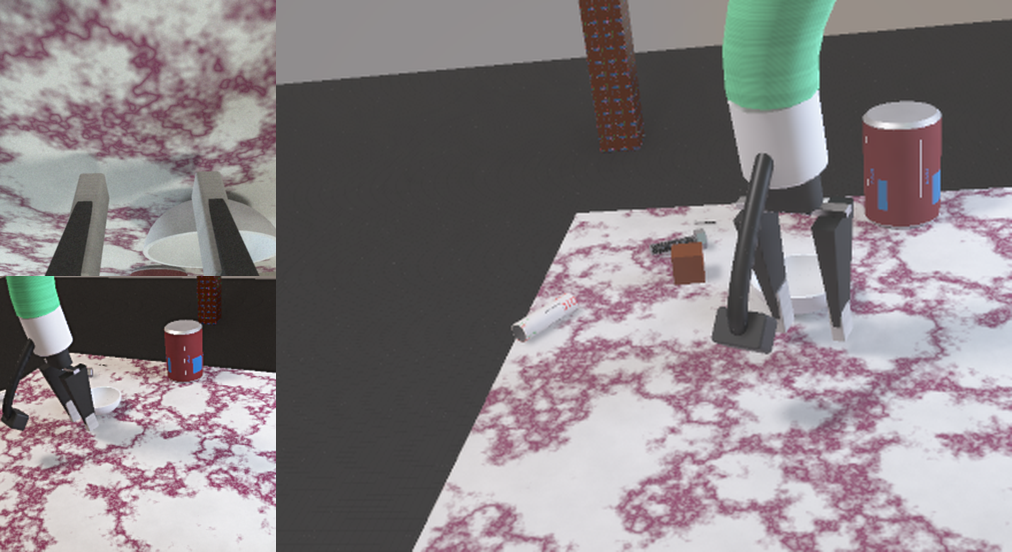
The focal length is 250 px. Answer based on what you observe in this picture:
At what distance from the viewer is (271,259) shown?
271mm

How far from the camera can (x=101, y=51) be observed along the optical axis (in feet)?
0.259

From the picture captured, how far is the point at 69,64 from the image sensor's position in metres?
0.084

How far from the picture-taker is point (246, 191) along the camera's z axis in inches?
5.78

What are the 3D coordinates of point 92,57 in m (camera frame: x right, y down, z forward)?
(-0.014, -0.025, 0.081)

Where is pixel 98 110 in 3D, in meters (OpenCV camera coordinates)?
(-0.015, -0.011, 0.099)

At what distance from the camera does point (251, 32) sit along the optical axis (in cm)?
7.1

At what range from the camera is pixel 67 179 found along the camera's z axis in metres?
0.144

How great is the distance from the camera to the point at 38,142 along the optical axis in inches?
4.64

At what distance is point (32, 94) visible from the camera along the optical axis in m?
0.095

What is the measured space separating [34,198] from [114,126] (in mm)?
92

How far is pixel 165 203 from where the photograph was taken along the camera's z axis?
6.47 inches

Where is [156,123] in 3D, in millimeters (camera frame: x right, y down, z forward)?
(8, -6, 104)
